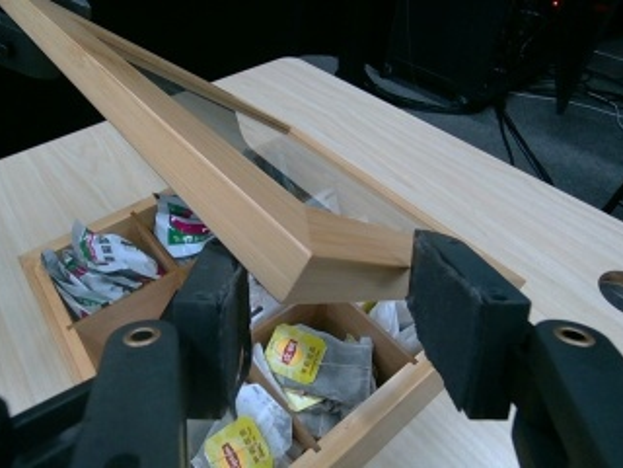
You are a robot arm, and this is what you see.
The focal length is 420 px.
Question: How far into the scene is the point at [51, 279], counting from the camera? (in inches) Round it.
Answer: Around 10 in.

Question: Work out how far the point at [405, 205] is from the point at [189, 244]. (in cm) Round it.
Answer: My estimate is 16 cm.

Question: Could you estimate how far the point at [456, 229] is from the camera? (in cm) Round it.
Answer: Approximately 41 cm.

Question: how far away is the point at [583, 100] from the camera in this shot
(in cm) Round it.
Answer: Roughly 185 cm from the viewpoint.

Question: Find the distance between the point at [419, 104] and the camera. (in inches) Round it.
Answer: Roughly 69 in.

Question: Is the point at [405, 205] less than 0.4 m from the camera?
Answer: Yep.

